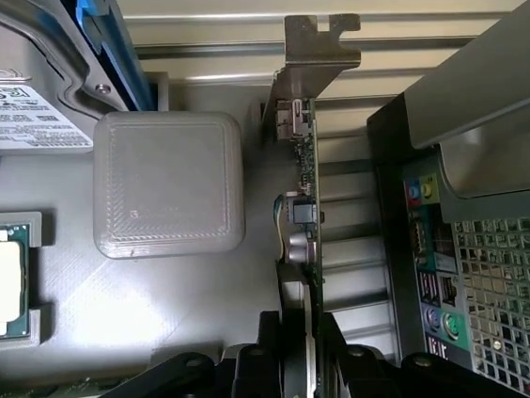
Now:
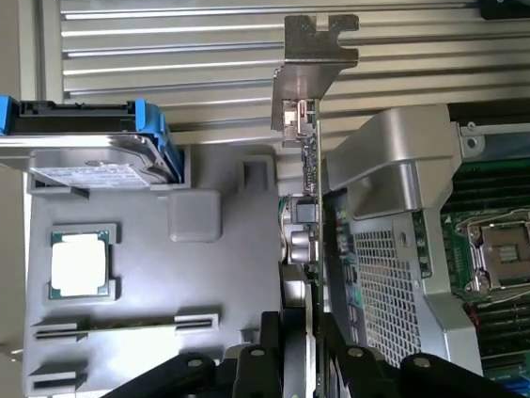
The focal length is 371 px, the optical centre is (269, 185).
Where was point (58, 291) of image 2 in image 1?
out of view
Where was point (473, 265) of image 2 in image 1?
out of view
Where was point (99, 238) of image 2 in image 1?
[10, 238]
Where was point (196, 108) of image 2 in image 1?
[178, 28]
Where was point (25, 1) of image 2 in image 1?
out of view
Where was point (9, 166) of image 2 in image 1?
out of view
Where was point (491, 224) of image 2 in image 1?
out of view
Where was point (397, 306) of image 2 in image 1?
out of view
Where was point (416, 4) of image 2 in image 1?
out of view
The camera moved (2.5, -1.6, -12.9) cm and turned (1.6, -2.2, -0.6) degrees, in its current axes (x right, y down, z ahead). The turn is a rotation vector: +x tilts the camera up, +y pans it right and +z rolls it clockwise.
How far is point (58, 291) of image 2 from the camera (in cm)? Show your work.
In image 1: out of view, so can't triangulate
Estimated depth ≈ 30.2 cm
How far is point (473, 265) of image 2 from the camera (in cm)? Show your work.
In image 1: out of view, so can't triangulate
Estimated depth ≈ 34.6 cm
